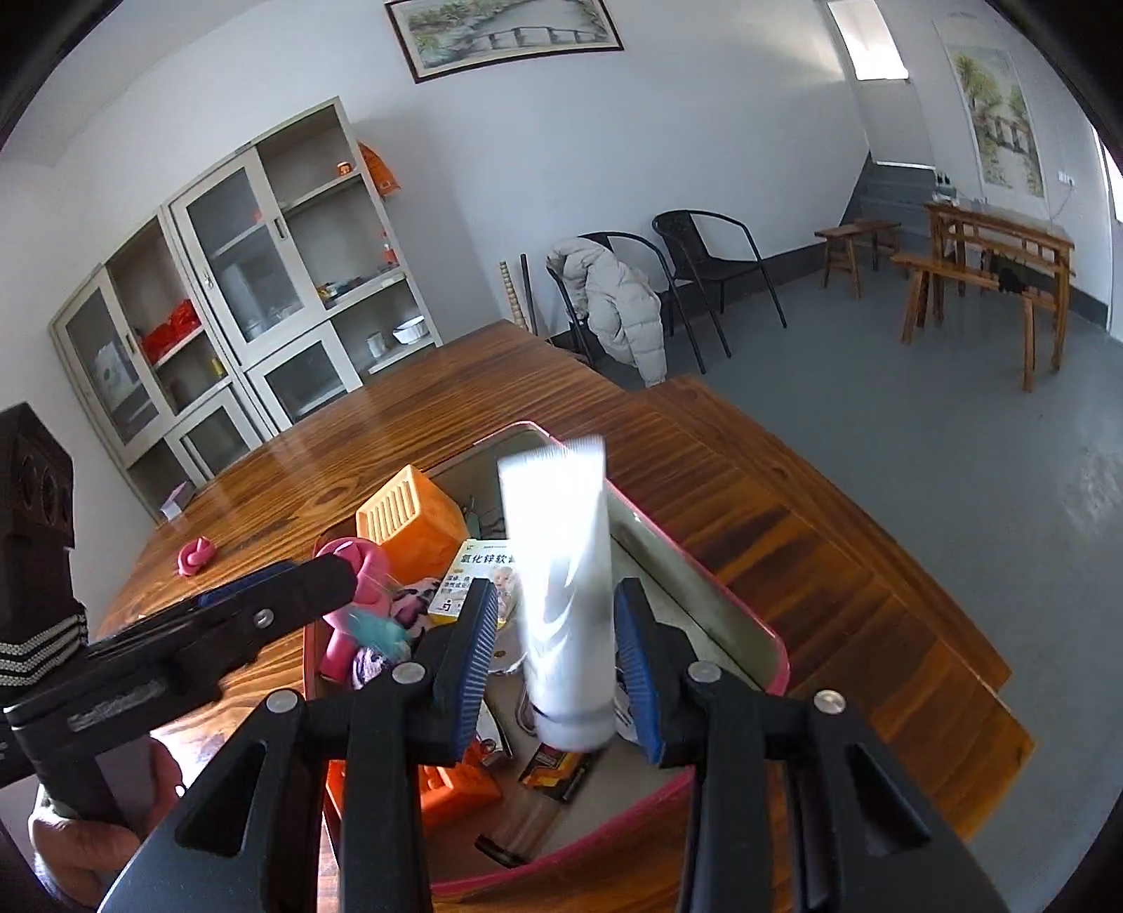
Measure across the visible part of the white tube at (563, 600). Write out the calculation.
Real span ≈ 2.5 cm
Edge pixels: (518, 605), (613, 596)
Span in the image = √((613 - 518)² + (605 - 596)²) = 95 px
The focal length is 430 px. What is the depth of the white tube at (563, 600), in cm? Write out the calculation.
Distance = focal length · real span / span in the image = 430 · 2.5 / 95 = 11.3 cm
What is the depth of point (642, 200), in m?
1.95
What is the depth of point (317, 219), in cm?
140.4
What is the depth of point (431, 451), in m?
0.45
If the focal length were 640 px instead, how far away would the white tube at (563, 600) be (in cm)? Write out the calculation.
Distance = focal length · real span / span in the image = 640 · 2.5 / 95 = 16.8 cm
